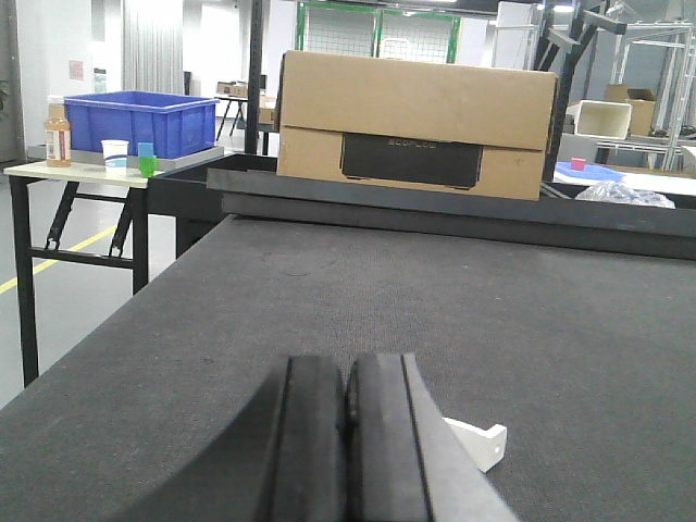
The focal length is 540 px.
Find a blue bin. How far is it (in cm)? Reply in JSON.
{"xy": [177, 122], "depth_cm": 158.5}
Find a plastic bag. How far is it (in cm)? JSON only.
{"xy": [607, 190], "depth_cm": 150.5}
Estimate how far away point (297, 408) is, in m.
0.091
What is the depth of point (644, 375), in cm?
51.9
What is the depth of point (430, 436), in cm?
8.6
